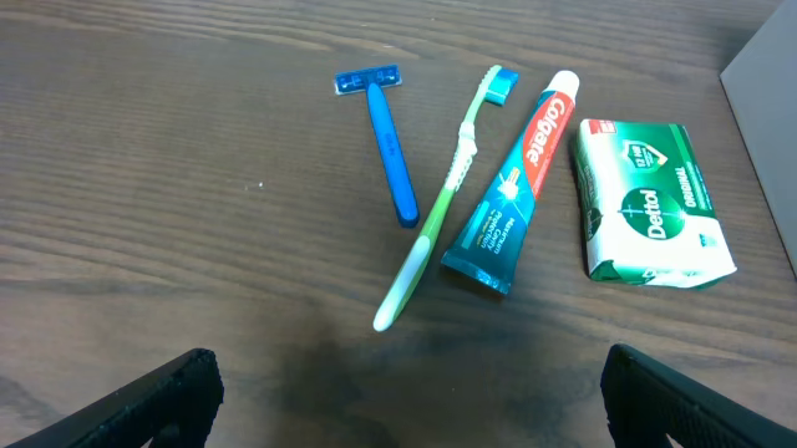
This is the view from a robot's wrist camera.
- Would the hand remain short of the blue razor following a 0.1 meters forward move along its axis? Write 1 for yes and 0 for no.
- 1
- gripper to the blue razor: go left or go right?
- Left.
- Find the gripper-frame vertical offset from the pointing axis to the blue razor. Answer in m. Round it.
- Up 0.04 meters.
